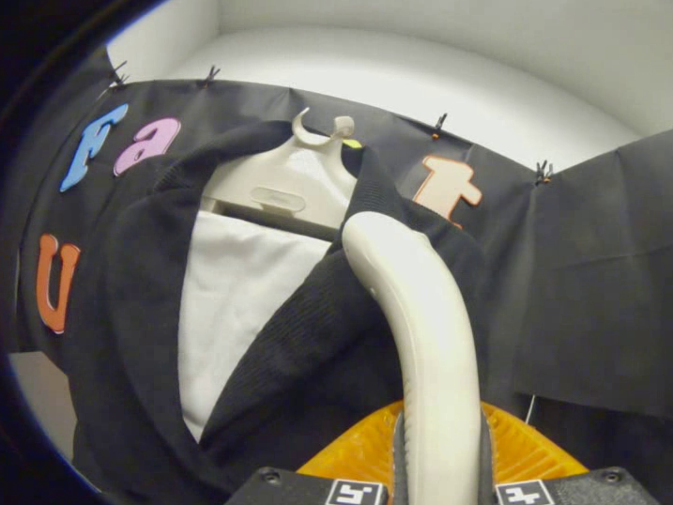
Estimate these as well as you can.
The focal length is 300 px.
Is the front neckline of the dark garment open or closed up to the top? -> The neckline is open in a deep V.
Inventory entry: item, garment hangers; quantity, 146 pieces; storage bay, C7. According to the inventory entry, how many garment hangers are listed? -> 146 pieces
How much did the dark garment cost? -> Can't tell from the photo
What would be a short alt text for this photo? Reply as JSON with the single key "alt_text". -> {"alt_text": "A gripper holding a curved off-white object in front of a dark garment on a hanger, with colourful letters on a black backdrop"}
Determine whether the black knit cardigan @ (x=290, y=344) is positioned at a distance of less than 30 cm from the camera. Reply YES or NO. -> YES
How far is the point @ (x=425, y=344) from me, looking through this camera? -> Approx. 10.5 cm
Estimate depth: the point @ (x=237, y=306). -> Approx. 20.3 cm
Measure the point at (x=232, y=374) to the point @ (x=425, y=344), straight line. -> Approx. 12.8 cm
